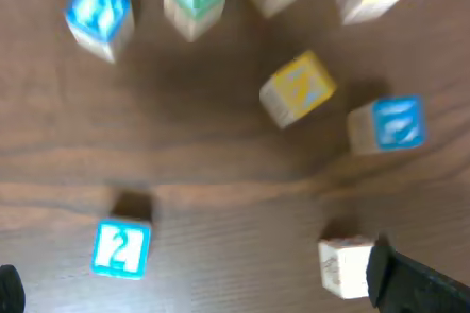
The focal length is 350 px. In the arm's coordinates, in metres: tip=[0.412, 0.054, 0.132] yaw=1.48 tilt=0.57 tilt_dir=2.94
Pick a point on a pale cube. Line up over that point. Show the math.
Pale cube: pixel (346, 266)
Where the gripper would land: (173, 244)
Offset right in the picture ≈ 0.103 m
Offset up in the picture ≈ -0.010 m
Picture right, in the arm's axes = (cos(yaw), sin(yaw)) = (cos(1.48), sin(1.48)) = (0.091, 0.996)
Picture up, in the arm's axes = (-sin(yaw), cos(yaw)) = (-0.996, 0.091)
Move = offset right × picture right + offset up × picture up = 0.103 × (0.091, 0.996) + (-0.010) × (-0.996, 0.091) = (0.019, 0.102) m
New position = tip + move = (0.412, 0.054) + (0.019, 0.102) = (0.431, 0.156) m
Length of the move = √(0.019² + 0.102²) = 0.104 m
Lined up before the move (within 0.02 m)? 0.104 ≥ 0.02, so no
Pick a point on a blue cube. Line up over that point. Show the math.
Blue cube: pixel (120, 247)
Where the gripper would land: (173, 244)
Offset right in the picture ≈ -0.031 m
Offset up in the picture ≈ 0.001 m
Picture right, in the arm's axes = (cos(yaw), sin(yaw)) = (cos(1.48), sin(1.48)) = (0.091, 0.996)
Picture up, in the arm's axes = (-sin(yaw), cos(yaw)) = (-0.996, 0.091)
Move = offset right × picture right + offset up × picture up = -0.031 × (0.091, 0.996) + 0.001 × (-0.996, 0.091) = (-0.004, -0.031) m
New position = tip + move = (0.412, 0.054) + (-0.004, -0.031) = (0.408, 0.023) m
Length of the move = √((-0.004)² + (-0.031)²) = 0.031 m
Lined up before the move (within 0.02 m)? 0.031 ≥ 0.02, so no
